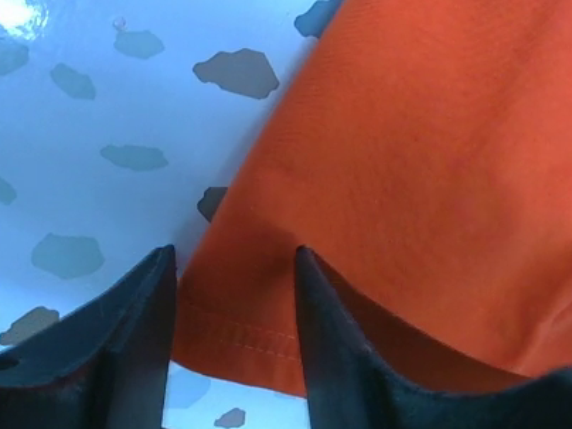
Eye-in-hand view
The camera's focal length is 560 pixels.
The camera is separated from the spot at (540,264) by 168 mm.
The additional distance from the camera to the spot at (554,350), beyond the spot at (404,109), is 38 mm.
The distance from the camera to the spot at (135,281) is 116 mm.
Of the spot at (187,16) and the spot at (388,194), the shallower in depth is the spot at (187,16).
Going straight from the spot at (540,264) to the spot at (16,147) covers 148 mm.
The z-distance from the camera to the spot at (16,147) is 135 mm.
The segment joining the spot at (135,281) and the spot at (404,109) has a length of 79 mm.
